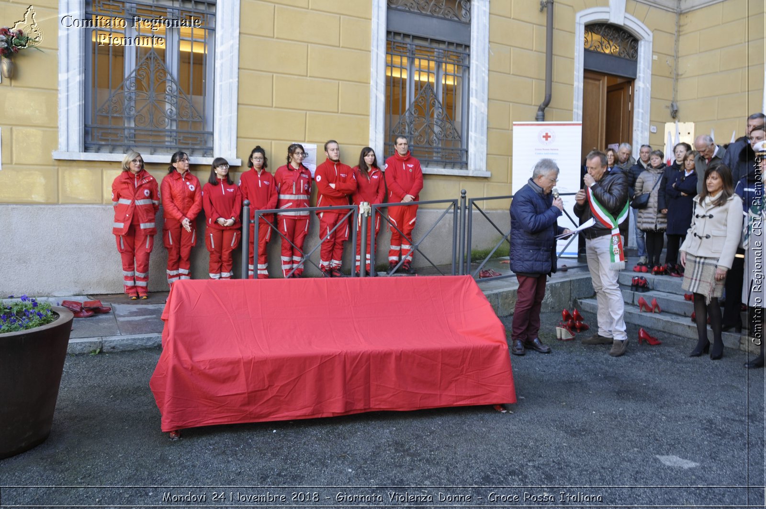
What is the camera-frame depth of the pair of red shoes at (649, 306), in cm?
695.3
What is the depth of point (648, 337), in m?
6.137
